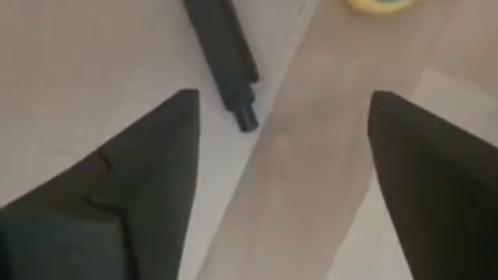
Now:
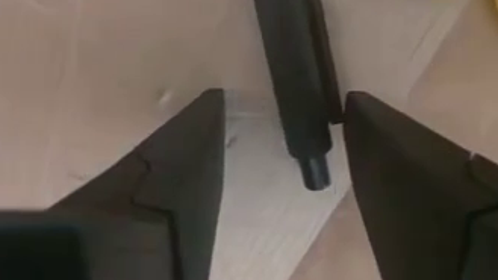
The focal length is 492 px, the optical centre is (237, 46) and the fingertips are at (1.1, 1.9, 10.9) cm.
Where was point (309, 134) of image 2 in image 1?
[238, 94]
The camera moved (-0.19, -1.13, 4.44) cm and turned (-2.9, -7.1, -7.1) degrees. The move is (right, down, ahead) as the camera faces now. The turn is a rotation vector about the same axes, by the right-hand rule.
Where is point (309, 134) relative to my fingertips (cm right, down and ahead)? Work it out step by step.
Same point in image 1: (238, 94)
Lens distortion: small
Without the rotation = (238, 94) rotated by (2.9, 7.1, 7.1) degrees = (295, 73)
Shift in y = 73 - 134 = -61 px
Pixels from centre = 73 - 46 = 27 px
Depth = (focal length * move down - pixels from centre * move ahead) / shift = (492 * (-1.13) - 27 * 4.44) / (-61) = (-555.96 - 119.88) / (-61) = -675.84 / (-61) = 11.1 cm
Right of the camera = (x - centre x) * depth / focal length = (309 - 237) * 11.1 / 492 = 1.6 cm
Down from the camera = (y - centre y) * depth / focal length = (134 - 46) * 11.1 / 492 = 2.0 cm
Offset = (right, down, depth) - fingertips = (1.6, 2.0, 11.1) - (1.1, 1.9, 10.9) = (0.5, 0.1, 0.2) cm
Between the fingers? yes
